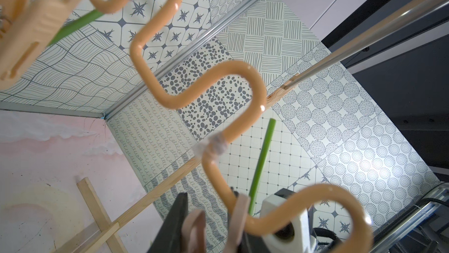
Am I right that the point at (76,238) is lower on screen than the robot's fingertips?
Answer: yes
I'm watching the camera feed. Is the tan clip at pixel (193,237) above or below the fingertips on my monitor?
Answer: below
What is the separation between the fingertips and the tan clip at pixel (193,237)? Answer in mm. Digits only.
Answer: 28
